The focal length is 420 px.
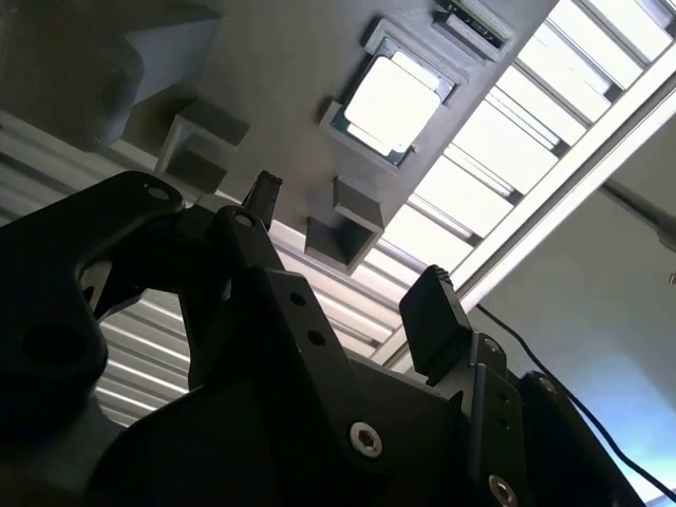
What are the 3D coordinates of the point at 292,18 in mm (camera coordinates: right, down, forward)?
(-24, -123, 217)

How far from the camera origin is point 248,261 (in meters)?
0.09

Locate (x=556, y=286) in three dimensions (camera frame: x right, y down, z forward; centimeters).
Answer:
(59.7, 9.3, 113.3)

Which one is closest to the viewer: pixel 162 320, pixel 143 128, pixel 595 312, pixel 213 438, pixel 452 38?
pixel 213 438

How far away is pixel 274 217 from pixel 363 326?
0.12m

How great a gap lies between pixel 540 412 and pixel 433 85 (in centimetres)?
17.8

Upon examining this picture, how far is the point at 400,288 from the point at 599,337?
1303 millimetres

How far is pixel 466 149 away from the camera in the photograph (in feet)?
0.86

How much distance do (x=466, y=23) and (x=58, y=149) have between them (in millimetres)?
247

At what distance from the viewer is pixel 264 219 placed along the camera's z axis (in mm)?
118

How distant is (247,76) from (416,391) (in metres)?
0.20

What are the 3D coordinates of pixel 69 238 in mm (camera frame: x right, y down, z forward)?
(-48, -3, 74)

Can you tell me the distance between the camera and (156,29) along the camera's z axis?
13.3 cm

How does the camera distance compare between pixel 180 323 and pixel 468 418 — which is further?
pixel 180 323

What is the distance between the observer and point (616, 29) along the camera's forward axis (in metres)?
0.23

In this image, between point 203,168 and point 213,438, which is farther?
point 203,168

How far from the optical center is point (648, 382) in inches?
61.96

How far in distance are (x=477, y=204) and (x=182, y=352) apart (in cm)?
26.4

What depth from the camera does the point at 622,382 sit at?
1.54m

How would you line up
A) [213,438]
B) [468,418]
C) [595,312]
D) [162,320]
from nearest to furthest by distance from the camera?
1. [213,438]
2. [468,418]
3. [162,320]
4. [595,312]

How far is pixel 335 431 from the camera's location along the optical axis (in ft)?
0.20

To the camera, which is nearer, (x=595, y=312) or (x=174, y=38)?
(x=174, y=38)

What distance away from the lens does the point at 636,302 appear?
120.7 cm
